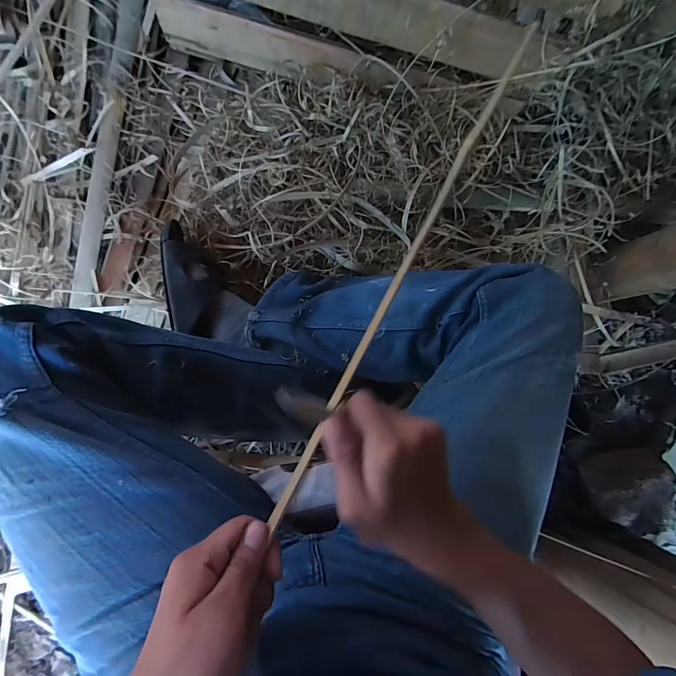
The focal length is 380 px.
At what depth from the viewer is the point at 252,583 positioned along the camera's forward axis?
22.9 cm

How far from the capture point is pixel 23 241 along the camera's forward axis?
584 millimetres

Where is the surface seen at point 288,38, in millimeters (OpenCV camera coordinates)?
(-74, -450, 574)

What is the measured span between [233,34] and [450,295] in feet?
1.69

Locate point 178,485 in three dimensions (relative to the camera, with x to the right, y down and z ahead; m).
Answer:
(-0.148, 0.137, 0.353)

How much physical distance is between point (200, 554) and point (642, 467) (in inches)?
28.97

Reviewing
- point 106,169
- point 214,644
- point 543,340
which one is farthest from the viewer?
point 106,169

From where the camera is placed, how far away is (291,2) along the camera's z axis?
509 millimetres

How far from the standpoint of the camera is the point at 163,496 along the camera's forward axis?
0.34m

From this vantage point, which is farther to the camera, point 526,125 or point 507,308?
point 526,125

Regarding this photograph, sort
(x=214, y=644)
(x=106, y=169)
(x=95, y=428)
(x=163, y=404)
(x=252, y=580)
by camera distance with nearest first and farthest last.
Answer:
(x=214, y=644) → (x=252, y=580) → (x=95, y=428) → (x=163, y=404) → (x=106, y=169)

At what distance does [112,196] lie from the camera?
23.47 inches

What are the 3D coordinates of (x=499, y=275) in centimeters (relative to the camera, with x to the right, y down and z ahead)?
(18.6, -7.3, 44.0)

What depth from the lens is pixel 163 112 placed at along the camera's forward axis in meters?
0.62

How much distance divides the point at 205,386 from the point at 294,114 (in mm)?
440

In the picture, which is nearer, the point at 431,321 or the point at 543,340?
the point at 543,340

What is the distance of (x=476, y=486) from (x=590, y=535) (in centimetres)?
46.0

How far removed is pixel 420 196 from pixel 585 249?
303mm

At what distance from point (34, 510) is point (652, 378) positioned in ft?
3.10

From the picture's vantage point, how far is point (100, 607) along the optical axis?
30.7 centimetres

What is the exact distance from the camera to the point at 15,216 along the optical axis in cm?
58.6

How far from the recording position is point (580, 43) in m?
0.46

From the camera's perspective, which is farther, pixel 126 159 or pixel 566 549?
pixel 126 159
